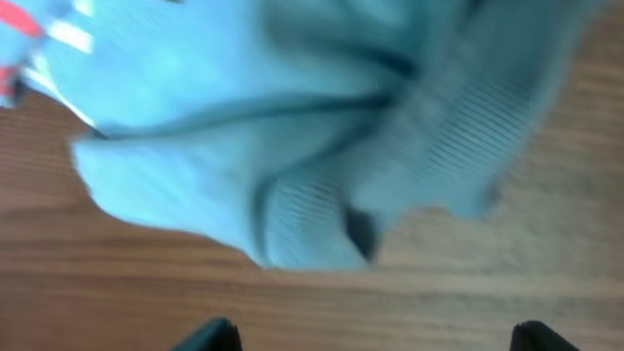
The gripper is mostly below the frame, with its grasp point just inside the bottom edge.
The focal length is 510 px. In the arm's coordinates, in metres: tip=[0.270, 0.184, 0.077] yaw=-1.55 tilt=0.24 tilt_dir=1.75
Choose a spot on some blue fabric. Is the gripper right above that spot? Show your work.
Blue fabric: at (331, 21)
Spot straight below the gripper: (435, 151)
Offset right in the image ~ -0.018 m
Offset up in the image ~ 0.051 m
Image right, in the arm's axes = (cos(yaw), sin(yaw)) = (cos(-1.55), sin(-1.55)) = (0.021, -1.000)
Image up, in the arm's axes = (-sin(yaw), cos(yaw)) = (1.000, 0.021)
Move = offset right * image right + offset up * image up = -0.018 * (0.021, -1.000) + 0.051 * (1.000, 0.021) = (0.051, 0.019) m
Goal = tip + move = (0.270, 0.184) + (0.051, 0.019) = (0.321, 0.203) m
Distance to move = sqrt(0.051**2 + 0.019**2) = 0.054 m
Lined up (within 0.02 m)? 0.054 >= 0.02, so no
